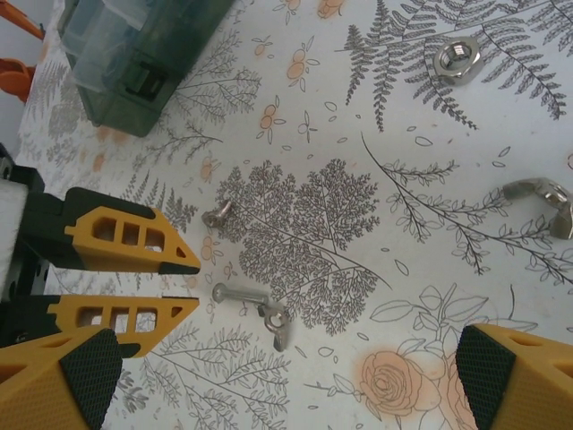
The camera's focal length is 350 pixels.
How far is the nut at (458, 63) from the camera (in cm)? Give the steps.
Real size ≈ 2.1 cm
Edges: (451, 39), (464, 83)
Size in pixels = √((464 − 451)² + (83 − 39)²) = 46 px
Depth = focal length × real size / size in pixels = 350 × 2.1 / 46 = 16.0 cm
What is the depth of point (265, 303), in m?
0.200
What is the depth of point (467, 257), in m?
0.144
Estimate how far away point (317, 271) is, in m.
0.187
